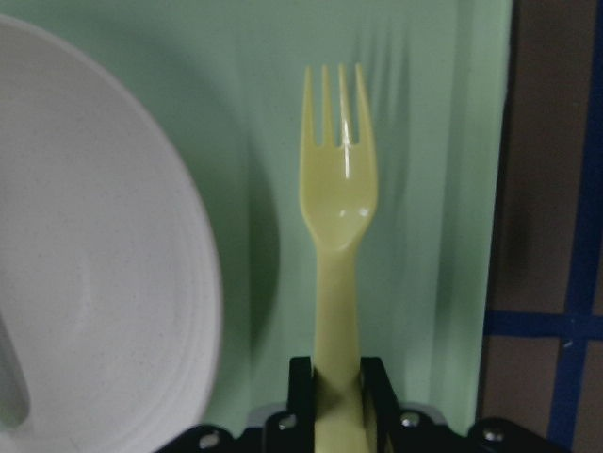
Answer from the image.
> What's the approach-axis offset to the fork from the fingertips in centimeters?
0.7cm
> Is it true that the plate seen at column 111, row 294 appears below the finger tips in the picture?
no
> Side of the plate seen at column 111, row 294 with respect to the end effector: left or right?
left
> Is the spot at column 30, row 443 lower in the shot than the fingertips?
yes
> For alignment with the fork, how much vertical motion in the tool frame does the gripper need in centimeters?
up by 7.7cm
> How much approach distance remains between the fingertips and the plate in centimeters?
2.0cm
